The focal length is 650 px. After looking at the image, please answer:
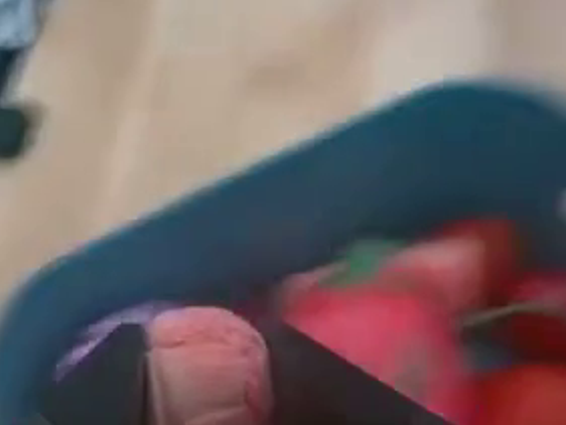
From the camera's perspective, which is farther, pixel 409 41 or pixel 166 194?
pixel 409 41

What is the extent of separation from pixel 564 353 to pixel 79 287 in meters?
0.120

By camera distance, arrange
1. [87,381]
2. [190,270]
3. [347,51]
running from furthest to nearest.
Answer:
[347,51] > [190,270] > [87,381]

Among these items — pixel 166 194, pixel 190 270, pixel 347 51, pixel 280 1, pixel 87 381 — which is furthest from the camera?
pixel 280 1

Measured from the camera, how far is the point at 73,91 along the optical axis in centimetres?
27.4

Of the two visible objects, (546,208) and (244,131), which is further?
(244,131)

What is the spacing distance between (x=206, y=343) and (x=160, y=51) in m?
0.199

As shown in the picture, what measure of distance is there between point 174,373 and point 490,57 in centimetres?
20.0

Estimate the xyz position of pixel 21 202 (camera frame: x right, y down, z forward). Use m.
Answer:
(-0.102, -0.004, 0.241)

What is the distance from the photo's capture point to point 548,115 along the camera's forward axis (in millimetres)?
174

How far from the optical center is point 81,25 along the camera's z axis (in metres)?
0.298

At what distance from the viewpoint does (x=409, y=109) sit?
178 mm

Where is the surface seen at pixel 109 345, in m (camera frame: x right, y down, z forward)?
(-0.025, 0.019, 0.090)

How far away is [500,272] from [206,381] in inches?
4.18

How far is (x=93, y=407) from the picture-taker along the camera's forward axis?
0.070 meters

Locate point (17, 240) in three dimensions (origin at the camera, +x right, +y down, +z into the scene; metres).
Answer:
(-0.099, 0.010, 0.231)

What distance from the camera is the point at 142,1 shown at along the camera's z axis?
0.303 m

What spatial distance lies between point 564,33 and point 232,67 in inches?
4.86

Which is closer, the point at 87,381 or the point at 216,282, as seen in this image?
the point at 87,381

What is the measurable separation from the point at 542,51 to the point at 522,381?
0.148 m

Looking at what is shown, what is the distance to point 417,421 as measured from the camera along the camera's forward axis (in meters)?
0.074

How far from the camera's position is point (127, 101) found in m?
0.267

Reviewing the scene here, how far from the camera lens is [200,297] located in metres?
0.183
